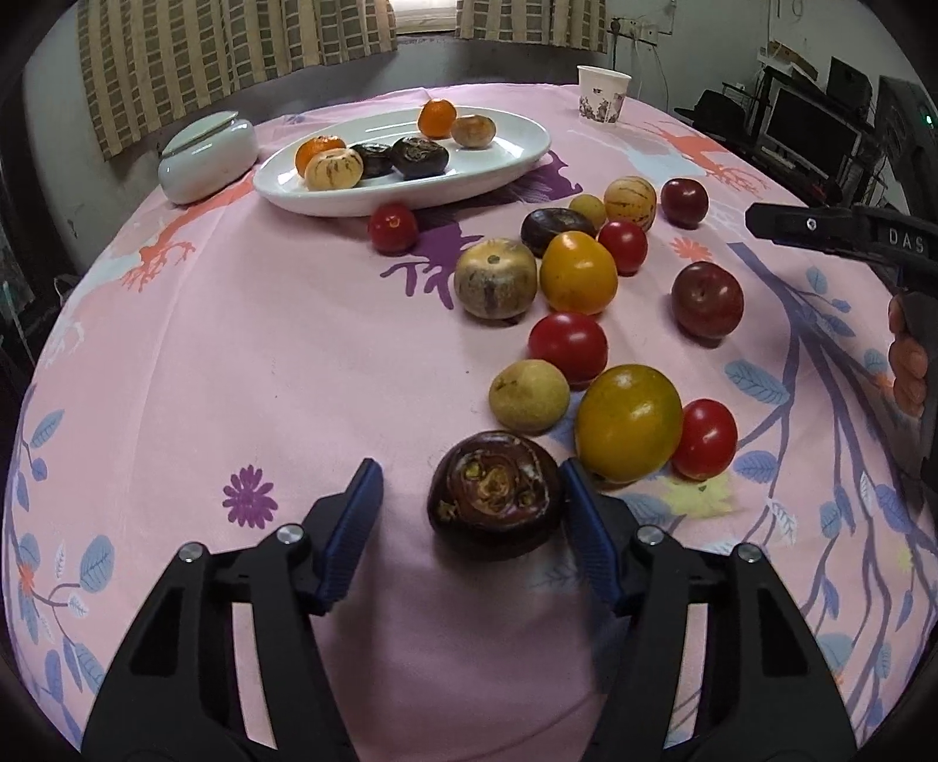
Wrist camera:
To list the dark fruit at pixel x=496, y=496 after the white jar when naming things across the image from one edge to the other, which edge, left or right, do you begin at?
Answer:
left
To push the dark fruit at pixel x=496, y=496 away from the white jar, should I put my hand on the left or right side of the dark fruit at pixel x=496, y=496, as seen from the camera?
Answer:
left
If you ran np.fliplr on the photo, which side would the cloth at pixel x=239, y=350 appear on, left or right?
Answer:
right
